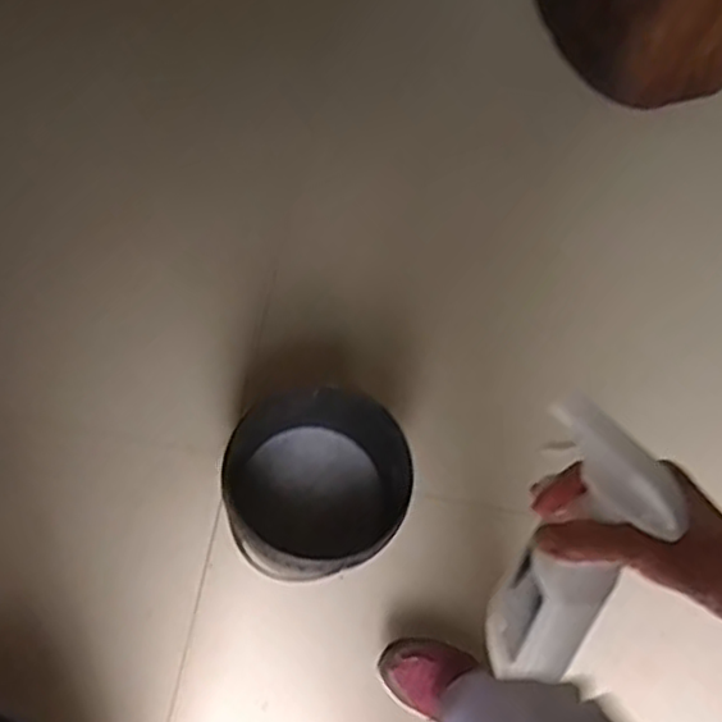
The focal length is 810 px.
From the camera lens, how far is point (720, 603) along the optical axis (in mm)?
401

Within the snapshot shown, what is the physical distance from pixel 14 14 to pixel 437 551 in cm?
108.6

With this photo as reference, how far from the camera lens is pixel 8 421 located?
1144 mm

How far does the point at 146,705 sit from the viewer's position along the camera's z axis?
3.348 feet

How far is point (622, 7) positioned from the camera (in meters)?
1.511

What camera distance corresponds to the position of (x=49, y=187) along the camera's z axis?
52.01 inches

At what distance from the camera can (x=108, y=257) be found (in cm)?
129.1

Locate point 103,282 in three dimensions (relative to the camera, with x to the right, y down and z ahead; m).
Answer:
(-0.402, -0.122, 1.269)

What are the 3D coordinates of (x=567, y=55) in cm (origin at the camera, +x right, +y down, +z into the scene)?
(42.0, -61.9, 165.0)

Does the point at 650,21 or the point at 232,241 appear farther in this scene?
the point at 650,21

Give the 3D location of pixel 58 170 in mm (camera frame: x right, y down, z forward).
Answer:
(-497, -311, 1340)

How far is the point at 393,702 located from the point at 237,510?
32.7 cm

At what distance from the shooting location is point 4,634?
3.385 feet

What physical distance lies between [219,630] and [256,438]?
0.909ft

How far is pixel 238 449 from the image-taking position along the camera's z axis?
97.6 cm

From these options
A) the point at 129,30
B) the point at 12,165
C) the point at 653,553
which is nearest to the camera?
the point at 653,553

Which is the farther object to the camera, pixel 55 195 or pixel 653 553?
pixel 55 195

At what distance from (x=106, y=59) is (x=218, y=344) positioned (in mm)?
562

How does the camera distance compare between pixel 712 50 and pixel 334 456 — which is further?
pixel 712 50

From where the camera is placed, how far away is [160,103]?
1.477m

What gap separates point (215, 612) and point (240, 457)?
0.237 meters

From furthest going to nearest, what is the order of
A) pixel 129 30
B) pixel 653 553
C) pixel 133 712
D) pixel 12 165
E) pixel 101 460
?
pixel 129 30 > pixel 12 165 > pixel 101 460 > pixel 133 712 > pixel 653 553

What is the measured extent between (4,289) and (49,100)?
0.368m
